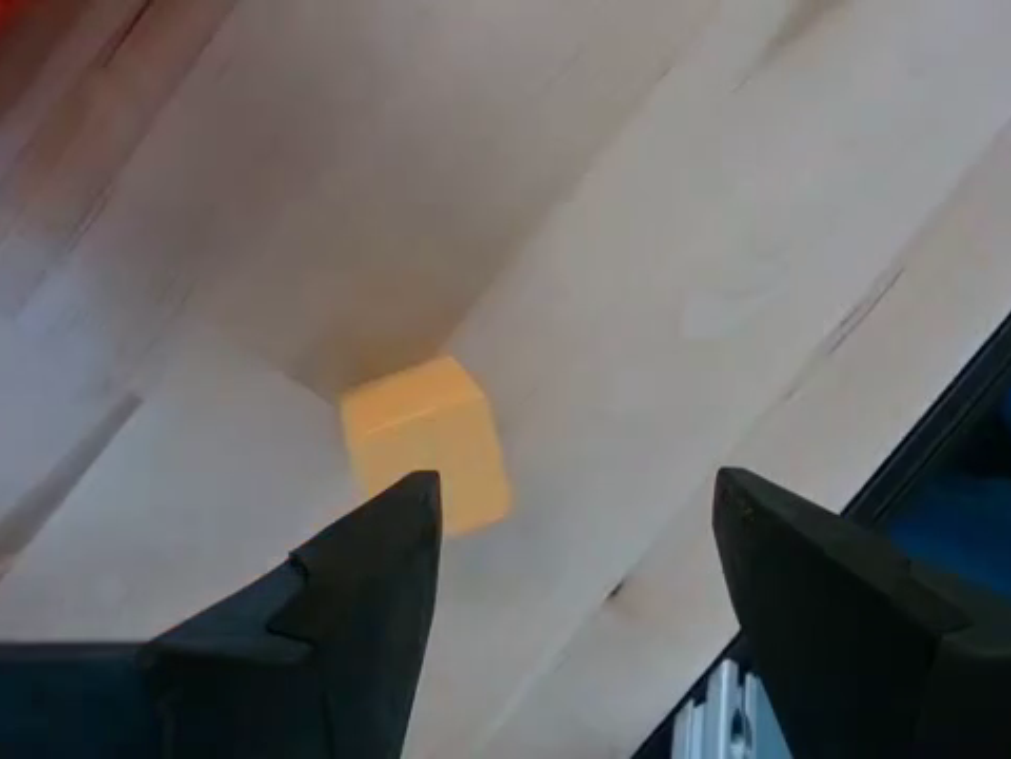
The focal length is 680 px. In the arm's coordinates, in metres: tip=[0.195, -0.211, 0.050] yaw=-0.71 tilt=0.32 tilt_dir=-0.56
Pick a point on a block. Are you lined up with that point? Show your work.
Block: pixel (420, 424)
Spot straight below the gripper: (483, 388)
Error right in the image: about -0.021 m
Error up in the image: about 0.004 m
Image right, in the arm's axes = (cos(yaw), sin(yaw)) = (cos(-0.71), sin(-0.71)) = (0.758, -0.652)
Image up, in the arm's axes = (-sin(yaw), cos(yaw)) = (0.652, 0.758)
Move = error right * image right + error up * image up = -0.021 * (0.758, -0.652) + 0.004 * (0.652, 0.758) = (-0.013, 0.017) m
Target = tip + move = (0.195, -0.211) + (-0.013, 0.017) = (0.182, -0.194) m
Distance to move = sqrt((-0.013)^2 + 0.017^2) = 0.021 m
Lined up (within 0.02 m)? 0.021 >= 0.02, so no
